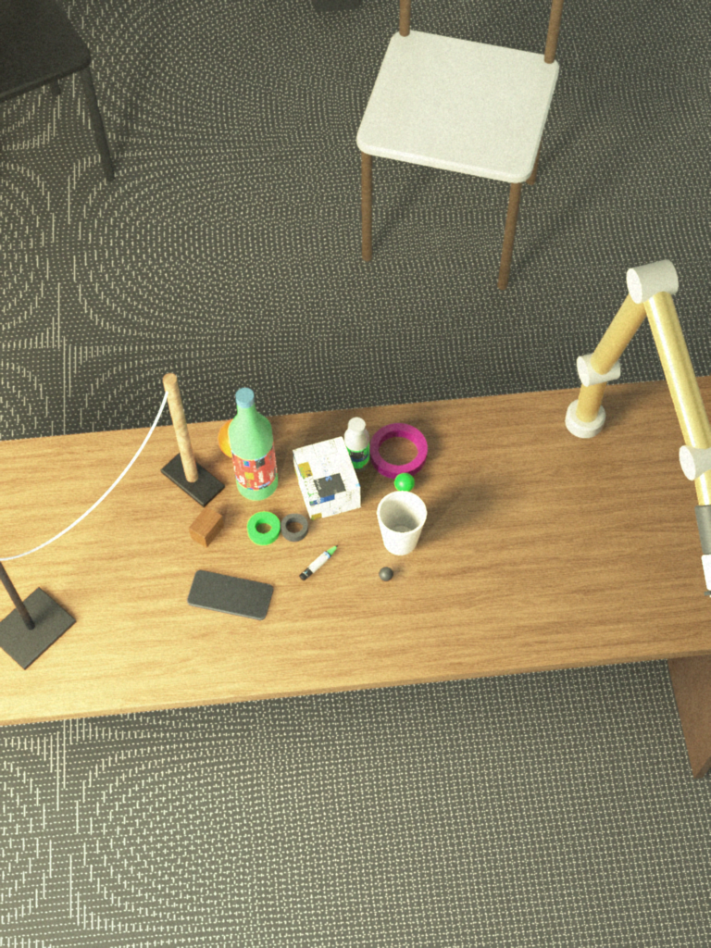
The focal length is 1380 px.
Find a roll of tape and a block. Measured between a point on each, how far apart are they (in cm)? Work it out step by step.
Roll of tape: pixel (296, 535), depth: about 248.6 cm
Block: pixel (206, 527), depth: about 247.0 cm
Difference across the image: about 16.1 cm
Depth difference = 248.6 - 247.0 = 1.6 cm
Distance = sqrt(difference across the image^2 + depth difference^2) = sqrt(16.1^2 + 1.6^2) = 16.2 cm
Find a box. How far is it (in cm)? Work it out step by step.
Location: (327, 478)
Edges: (317, 443), (337, 513)
Apparent size = sqrt((337 - 317)^2 + (513 - 443)^2) = 73 px
True size: about 13.1 cm
Depth = focal length * true size / apparent size = 1380 * 13.1 / 73 = 247.6 cm
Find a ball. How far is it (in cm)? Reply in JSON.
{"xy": [405, 482], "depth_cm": 252.0}
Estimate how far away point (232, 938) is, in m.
2.92
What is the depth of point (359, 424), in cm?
246.4
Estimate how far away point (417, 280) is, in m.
3.75
